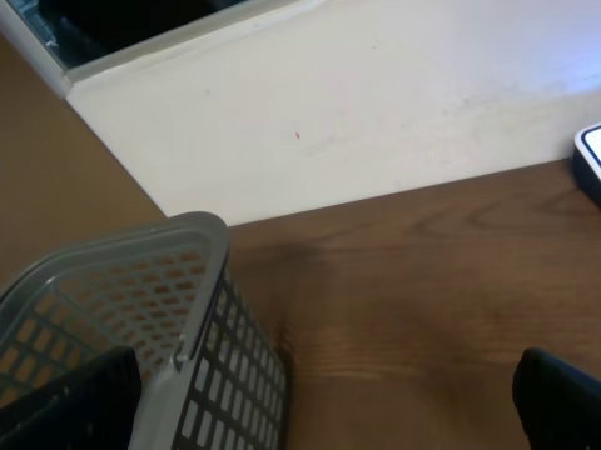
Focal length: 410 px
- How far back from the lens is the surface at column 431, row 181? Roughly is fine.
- 72 centimetres
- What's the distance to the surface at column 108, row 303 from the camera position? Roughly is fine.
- 54 centimetres
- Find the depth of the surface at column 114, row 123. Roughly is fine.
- 72 centimetres
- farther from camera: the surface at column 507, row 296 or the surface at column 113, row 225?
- the surface at column 113, row 225
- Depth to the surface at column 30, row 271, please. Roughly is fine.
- 49 centimetres
